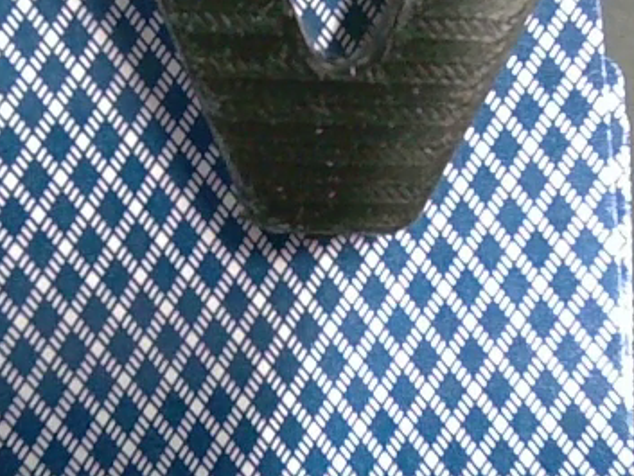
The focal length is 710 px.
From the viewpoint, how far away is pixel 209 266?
2.49 inches

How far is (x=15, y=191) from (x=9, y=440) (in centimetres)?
2.2

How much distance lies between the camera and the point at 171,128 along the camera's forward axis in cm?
6.2

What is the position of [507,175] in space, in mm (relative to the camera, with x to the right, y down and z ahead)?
(17, -6, 64)

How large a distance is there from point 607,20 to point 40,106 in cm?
22.4

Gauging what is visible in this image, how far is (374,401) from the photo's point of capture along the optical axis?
65 mm

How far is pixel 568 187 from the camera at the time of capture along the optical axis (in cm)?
6.4

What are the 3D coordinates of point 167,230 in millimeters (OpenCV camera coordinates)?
(-13, -1, 63)

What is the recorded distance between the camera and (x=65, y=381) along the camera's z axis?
63 millimetres

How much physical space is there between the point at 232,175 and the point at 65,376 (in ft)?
0.076

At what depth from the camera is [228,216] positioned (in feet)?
0.208

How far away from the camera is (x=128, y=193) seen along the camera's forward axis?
0.062 meters

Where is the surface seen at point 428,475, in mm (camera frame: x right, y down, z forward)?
(10, 21, 65)

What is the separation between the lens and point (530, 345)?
0.065 meters

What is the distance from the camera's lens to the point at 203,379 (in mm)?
64
